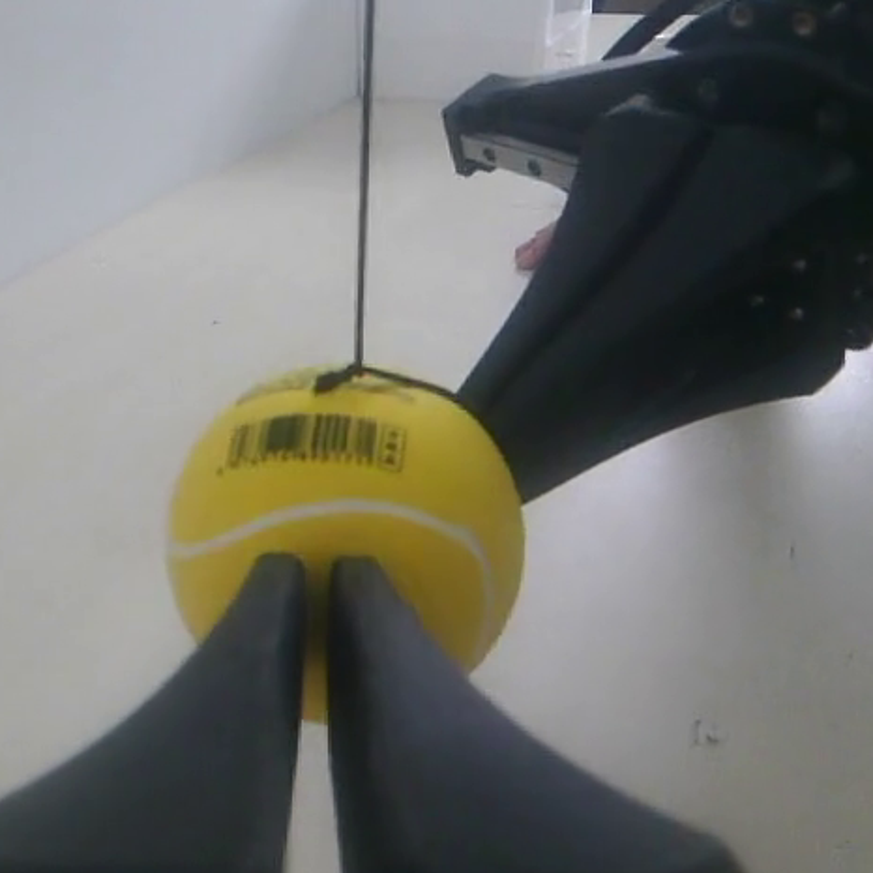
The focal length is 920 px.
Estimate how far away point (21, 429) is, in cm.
47.2
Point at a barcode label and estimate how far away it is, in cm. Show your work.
Location: (285, 439)
Edge pixels: (231, 439), (404, 443)
Span in the image = √((404 - 231)² + (443 - 439)²) = 173 px
Actual span ≈ 2.5 cm
Distance from the camera = focal length · actual span / span in the image = 920 · 2.5 / 173 = 13.3 cm
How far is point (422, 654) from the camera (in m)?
0.090
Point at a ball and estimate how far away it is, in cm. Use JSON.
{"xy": [373, 467], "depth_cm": 12.6}
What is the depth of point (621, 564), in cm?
36.4
